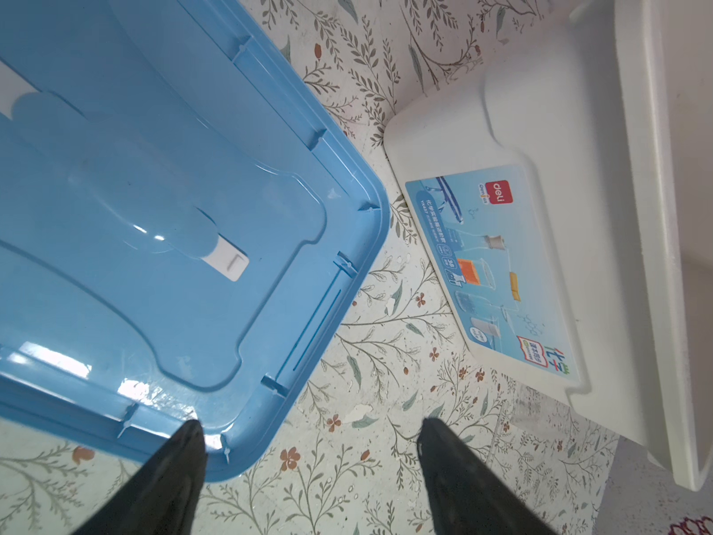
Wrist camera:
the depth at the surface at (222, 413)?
20.2 centimeters
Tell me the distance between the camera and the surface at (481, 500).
6.6 centimeters
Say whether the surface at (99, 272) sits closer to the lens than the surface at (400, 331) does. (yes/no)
yes
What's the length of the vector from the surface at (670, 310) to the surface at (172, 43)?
30.0 centimeters
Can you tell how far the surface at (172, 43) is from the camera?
16.5 centimeters
